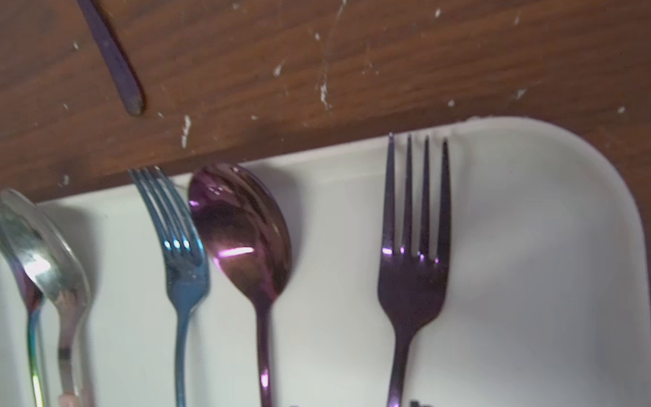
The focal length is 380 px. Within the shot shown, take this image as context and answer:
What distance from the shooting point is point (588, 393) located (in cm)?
11.2

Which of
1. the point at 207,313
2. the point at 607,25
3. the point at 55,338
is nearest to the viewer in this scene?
the point at 607,25

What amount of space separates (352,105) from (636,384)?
119mm

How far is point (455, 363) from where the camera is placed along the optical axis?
5.01 inches

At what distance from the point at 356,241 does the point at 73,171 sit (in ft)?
0.515

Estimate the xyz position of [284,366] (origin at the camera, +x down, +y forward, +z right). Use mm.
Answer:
(62, 153, -16)

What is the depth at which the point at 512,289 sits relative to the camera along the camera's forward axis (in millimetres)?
119

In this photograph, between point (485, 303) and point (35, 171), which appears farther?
point (35, 171)

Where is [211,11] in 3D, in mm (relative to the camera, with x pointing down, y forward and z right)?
(-74, 159, -47)

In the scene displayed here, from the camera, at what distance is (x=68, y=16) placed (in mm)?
191

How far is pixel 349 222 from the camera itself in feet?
0.456

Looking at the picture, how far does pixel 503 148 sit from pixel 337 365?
0.093 meters

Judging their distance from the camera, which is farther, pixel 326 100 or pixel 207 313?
pixel 207 313

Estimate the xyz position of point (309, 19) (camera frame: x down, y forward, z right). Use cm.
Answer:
(-6.3, 14.3, -0.6)

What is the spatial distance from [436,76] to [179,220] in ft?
0.371

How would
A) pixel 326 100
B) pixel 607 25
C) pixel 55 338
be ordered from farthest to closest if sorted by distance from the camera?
pixel 55 338 > pixel 326 100 > pixel 607 25

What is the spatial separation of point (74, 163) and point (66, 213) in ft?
0.082

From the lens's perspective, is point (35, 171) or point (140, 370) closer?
point (140, 370)

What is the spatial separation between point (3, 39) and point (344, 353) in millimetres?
239

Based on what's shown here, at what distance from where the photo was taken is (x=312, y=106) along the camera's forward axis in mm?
145

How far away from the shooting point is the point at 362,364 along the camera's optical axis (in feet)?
0.460

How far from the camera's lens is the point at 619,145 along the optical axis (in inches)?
4.26

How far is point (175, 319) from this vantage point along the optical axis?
17.4 centimetres
